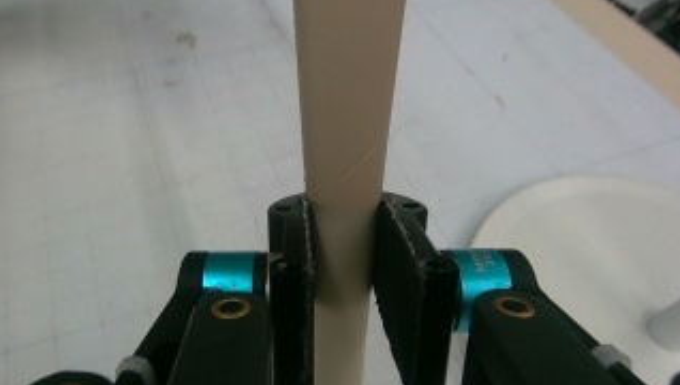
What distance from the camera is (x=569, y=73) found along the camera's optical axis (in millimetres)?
400

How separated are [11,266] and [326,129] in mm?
245

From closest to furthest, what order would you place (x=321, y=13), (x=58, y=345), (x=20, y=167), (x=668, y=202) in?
(x=321, y=13), (x=58, y=345), (x=20, y=167), (x=668, y=202)

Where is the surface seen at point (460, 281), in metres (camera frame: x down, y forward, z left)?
(0.015, 0.079, -0.020)

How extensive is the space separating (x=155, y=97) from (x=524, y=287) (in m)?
0.316

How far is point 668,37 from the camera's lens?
5.179 feet

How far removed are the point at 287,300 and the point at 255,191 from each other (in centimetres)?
22.0

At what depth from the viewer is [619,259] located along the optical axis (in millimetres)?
274

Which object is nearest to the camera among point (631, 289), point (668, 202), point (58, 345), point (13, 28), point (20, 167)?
point (58, 345)

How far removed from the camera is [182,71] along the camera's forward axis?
0.355 metres

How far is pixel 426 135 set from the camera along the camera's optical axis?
337 millimetres

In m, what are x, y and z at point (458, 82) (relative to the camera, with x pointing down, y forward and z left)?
(-0.086, 0.379, -0.092)

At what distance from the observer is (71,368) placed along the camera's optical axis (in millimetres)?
211

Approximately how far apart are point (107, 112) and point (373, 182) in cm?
29.2

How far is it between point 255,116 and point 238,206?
0.080 m

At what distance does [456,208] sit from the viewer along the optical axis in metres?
0.300

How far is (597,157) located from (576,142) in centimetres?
1.7

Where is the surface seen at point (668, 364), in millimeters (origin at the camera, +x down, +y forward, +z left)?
(84, 238, -159)

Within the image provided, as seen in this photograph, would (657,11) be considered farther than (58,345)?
Yes

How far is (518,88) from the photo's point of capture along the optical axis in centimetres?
38.1

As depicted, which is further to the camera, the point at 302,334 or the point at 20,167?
the point at 20,167

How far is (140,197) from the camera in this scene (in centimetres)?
27.8

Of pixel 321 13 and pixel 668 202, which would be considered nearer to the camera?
pixel 321 13
